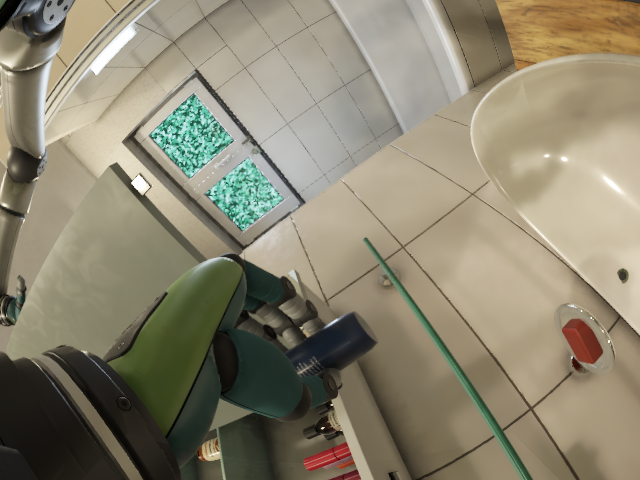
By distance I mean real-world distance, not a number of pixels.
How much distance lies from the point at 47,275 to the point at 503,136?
23.84 inches

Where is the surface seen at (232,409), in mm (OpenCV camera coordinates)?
(-116, 225, 320)

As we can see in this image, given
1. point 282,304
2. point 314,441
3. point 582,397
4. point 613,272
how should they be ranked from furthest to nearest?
point 314,441 → point 613,272 → point 582,397 → point 282,304

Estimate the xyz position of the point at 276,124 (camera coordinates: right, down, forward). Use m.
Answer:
(-0.241, -0.641, 1.479)

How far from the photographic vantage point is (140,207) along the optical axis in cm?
19.2

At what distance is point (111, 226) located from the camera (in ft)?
0.629

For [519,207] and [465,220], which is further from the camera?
[465,220]

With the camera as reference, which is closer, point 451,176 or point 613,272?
point 613,272

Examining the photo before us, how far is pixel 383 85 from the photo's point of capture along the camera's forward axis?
1455 mm

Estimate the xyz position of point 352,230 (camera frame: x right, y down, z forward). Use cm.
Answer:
(8.1, -2.4, 70.4)

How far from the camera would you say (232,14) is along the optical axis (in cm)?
107.5

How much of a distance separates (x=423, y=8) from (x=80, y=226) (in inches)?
66.91

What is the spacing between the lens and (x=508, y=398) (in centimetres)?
29.2

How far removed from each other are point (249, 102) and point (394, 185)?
1044mm

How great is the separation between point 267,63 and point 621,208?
1.533 m

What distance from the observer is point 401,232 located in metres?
0.610

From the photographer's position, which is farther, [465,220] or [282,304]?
[465,220]

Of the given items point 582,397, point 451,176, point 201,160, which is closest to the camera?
point 582,397

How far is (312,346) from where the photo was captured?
0.169m

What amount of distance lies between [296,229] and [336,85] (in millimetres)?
1042

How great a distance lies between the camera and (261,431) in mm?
444

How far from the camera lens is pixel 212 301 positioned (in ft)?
0.323

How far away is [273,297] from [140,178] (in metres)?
0.143
